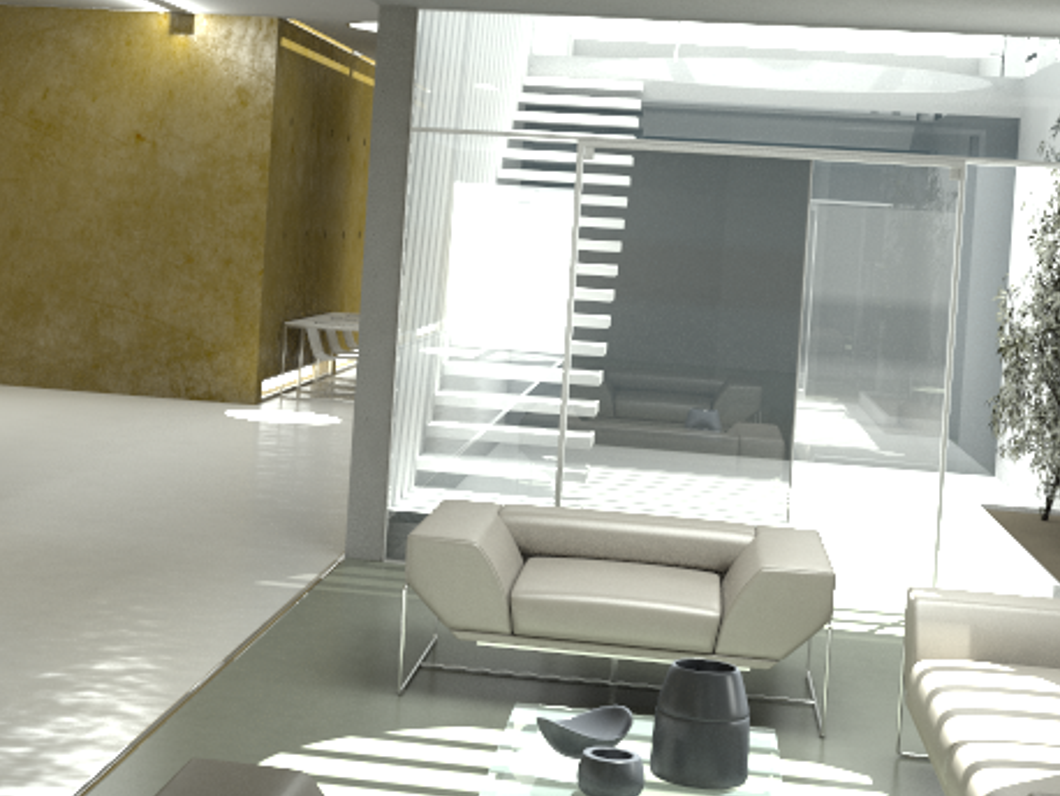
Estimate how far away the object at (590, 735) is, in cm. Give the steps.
Edge pixels: (538, 729), (632, 715)
Physical span ≈ 26.9 cm
Apparent span = √((632 - 538)² + (729 - 715)²) = 95 px
Focal length ≈ 2050 px
Distance = focal length · physical span / apparent span = 2050 · 26.9 / 95 = 580.5 cm
